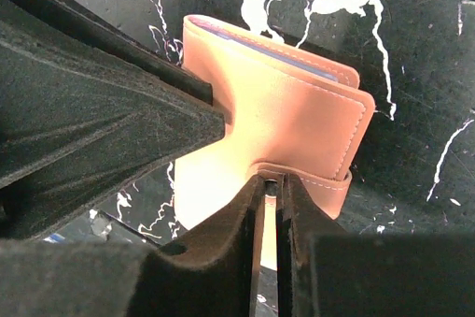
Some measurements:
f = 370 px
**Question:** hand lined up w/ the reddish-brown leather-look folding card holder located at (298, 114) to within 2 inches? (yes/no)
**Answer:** yes

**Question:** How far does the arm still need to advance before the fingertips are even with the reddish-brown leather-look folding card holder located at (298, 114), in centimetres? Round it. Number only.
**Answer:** 1

